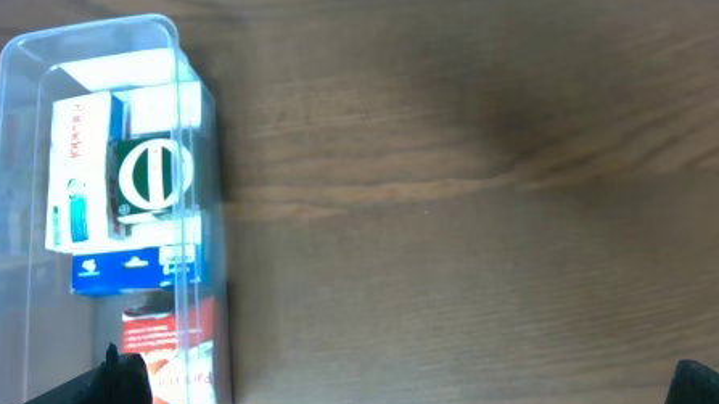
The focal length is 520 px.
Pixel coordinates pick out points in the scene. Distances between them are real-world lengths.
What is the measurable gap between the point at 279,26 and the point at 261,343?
287mm

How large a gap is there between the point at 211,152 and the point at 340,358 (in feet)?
0.675

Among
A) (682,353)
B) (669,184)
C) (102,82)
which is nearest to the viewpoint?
(682,353)

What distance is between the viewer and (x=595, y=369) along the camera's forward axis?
38.0cm

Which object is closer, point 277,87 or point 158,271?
point 158,271

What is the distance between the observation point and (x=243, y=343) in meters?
0.424

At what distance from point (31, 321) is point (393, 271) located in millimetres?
268

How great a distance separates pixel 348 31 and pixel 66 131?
0.812 ft

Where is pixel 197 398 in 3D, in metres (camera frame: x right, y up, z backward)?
(-0.111, -0.136, -0.370)

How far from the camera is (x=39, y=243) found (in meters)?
0.415

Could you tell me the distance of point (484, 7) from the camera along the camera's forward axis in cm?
47.7

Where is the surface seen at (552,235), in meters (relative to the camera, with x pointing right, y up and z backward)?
(0.158, -0.027, -0.412)

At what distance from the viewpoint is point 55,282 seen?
42.7 cm

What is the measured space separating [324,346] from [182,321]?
11.2cm

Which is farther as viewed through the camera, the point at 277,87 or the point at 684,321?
the point at 277,87

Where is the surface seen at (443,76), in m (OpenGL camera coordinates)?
(0.076, 0.112, -0.463)

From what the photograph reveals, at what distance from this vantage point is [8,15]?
541 mm

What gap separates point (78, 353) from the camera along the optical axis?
0.438 m

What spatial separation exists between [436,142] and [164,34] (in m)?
0.232

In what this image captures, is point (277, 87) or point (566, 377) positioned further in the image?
point (277, 87)

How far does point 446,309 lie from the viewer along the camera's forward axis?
1.339ft

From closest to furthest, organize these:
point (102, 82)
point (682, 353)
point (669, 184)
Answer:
point (682, 353), point (669, 184), point (102, 82)

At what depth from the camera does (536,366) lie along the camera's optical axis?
387 millimetres
